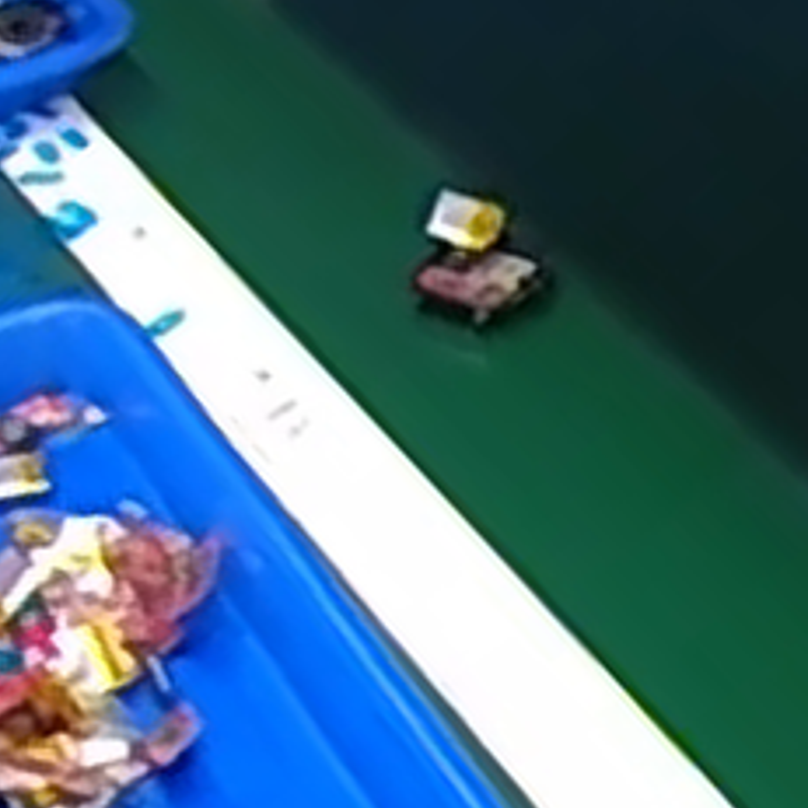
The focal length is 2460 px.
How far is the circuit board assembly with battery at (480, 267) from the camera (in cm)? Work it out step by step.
Edges: (426, 245), (550, 282)
Actual size ≈ 4.3 cm
Size in the image = √((550 - 426)² + (282 - 245)²) = 129 px
Depth = focal length · actual size / size in the image = 2460 · 4.3 / 129 = 82.0 cm
